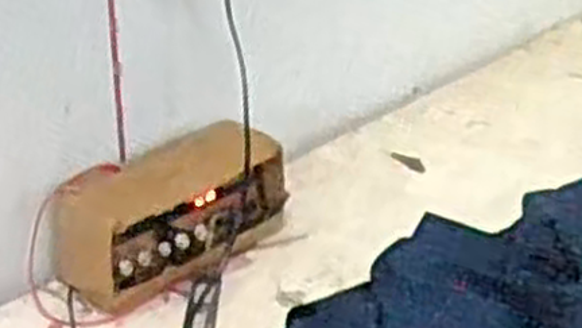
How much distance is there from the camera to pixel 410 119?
1.03 metres

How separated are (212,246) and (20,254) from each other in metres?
0.15

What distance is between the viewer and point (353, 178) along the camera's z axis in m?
0.91

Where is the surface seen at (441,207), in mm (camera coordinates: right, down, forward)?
(118, 34, 873)

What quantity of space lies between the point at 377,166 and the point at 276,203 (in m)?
0.13

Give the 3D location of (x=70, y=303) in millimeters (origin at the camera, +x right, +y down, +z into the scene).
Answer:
(-161, 102, 760)

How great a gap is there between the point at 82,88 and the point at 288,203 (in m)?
0.20

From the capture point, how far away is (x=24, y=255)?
2.501 ft

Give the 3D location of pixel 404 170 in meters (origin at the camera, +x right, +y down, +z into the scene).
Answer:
(0.096, 0.005, 0.929)

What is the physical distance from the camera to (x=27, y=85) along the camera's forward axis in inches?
28.84

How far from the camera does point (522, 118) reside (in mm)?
1021

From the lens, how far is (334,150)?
3.190ft

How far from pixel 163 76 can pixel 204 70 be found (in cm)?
4.1

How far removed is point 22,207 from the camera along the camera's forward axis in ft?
2.46

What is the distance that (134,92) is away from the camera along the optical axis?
0.81m

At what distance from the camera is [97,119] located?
787 millimetres
